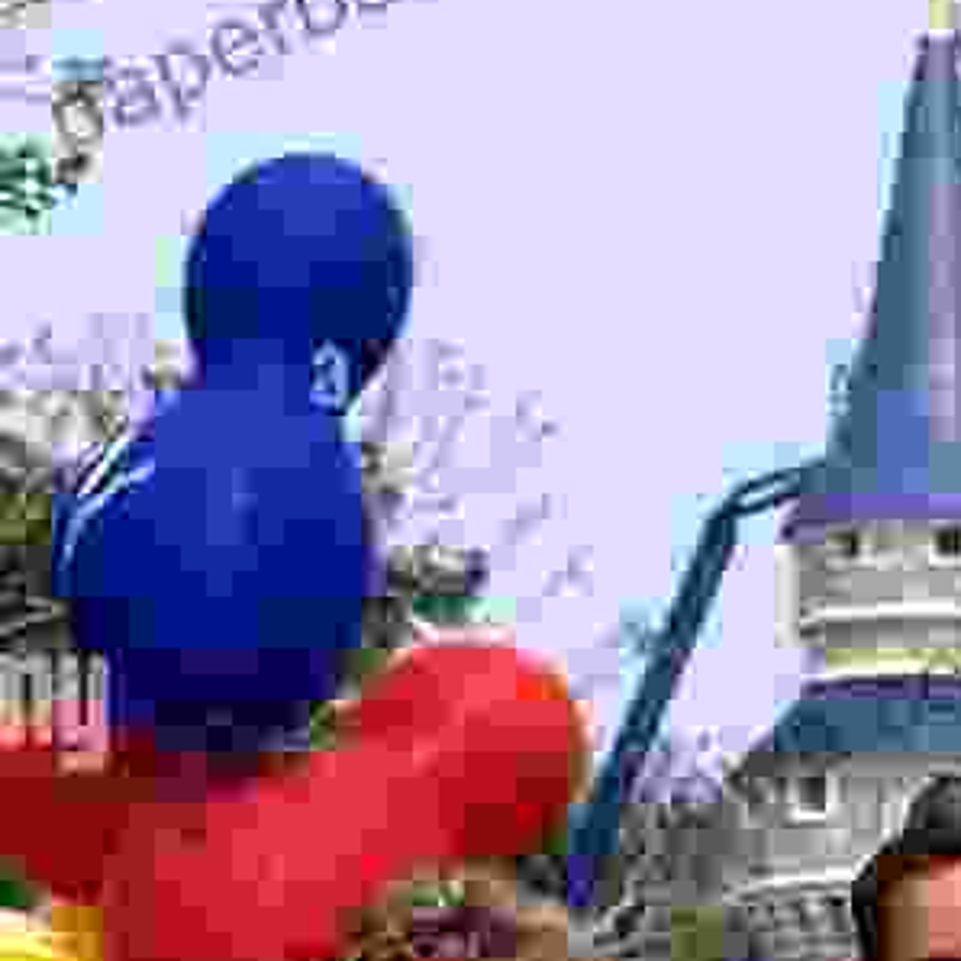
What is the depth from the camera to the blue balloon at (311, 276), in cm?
629.3
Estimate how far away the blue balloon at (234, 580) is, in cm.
591.0
